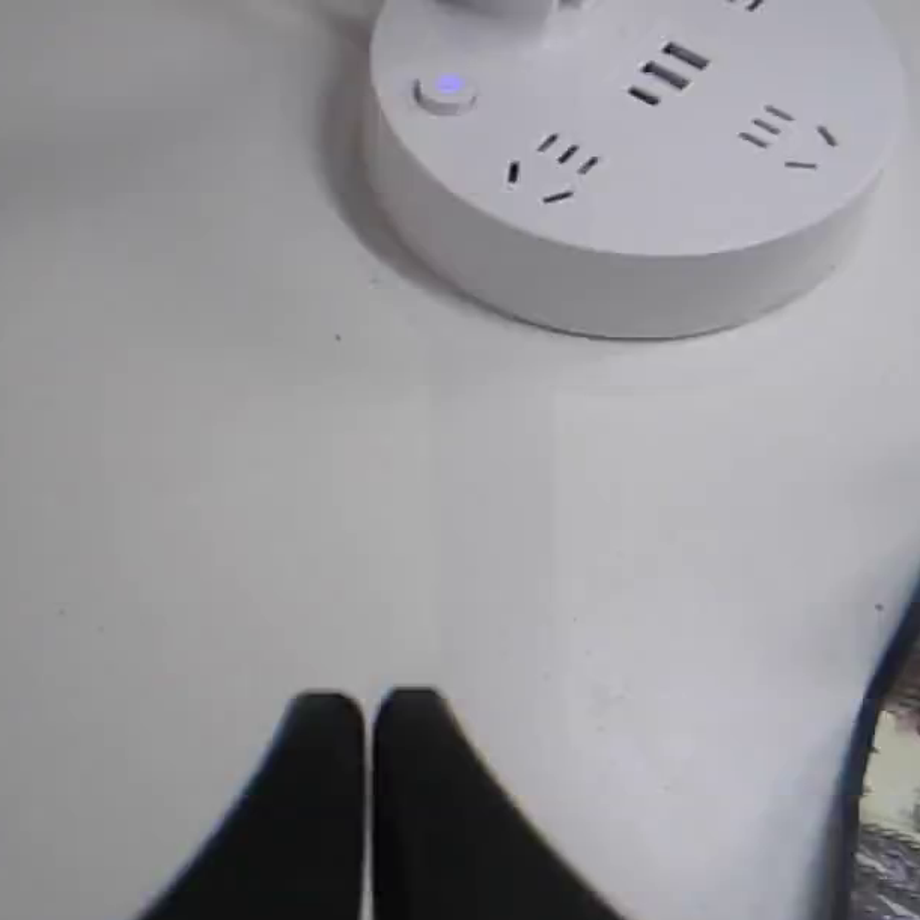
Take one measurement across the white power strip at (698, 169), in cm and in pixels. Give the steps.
True size ~ 13.6 cm
Opposite edges: (369, 169), (883, 169)
Apparent size = 883 - 369 = 514 px
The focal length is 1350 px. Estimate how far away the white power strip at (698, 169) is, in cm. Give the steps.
Depth = focal length * true size / apparent size = 1350 * 13.6 / 514 = 35.7 cm
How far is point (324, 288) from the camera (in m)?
0.374
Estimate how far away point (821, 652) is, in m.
0.309
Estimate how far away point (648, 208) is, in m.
0.348
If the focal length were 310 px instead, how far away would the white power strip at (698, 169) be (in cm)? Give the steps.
Depth = focal length * true size / apparent size = 310 * 13.6 / 514 = 8.2 cm
